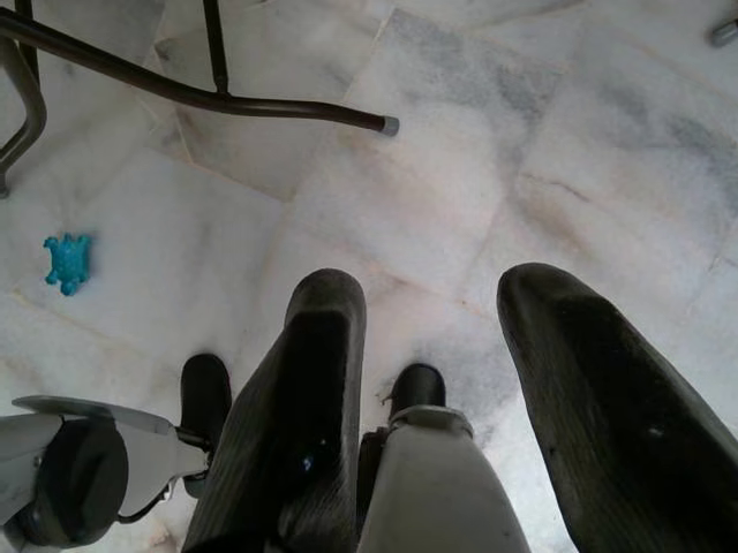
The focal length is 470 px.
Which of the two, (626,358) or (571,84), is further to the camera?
(571,84)

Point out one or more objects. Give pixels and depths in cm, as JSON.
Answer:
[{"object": "floor", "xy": [460, 173], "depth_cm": 64.5}]

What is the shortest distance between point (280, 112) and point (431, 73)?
23.8 cm

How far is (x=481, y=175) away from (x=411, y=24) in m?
0.241

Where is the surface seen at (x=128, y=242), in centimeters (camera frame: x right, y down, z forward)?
(-34.4, -4.5, 66.7)

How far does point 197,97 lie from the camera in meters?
0.503

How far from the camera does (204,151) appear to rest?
674 mm

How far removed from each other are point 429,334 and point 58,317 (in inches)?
20.64

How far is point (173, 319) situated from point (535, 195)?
52.9 cm

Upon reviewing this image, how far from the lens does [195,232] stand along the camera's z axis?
66.3 centimetres

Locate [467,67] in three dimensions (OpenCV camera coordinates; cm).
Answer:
(13.9, -29.2, 65.7)

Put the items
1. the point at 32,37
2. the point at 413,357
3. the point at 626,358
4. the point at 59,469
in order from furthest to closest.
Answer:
the point at 413,357 > the point at 32,37 > the point at 59,469 > the point at 626,358

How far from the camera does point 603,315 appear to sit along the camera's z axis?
73 mm

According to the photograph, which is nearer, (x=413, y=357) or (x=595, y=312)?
(x=595, y=312)

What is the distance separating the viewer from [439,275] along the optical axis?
63.4 cm

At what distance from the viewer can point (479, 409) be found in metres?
0.611

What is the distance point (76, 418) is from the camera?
32.2 centimetres

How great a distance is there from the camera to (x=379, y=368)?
0.627m
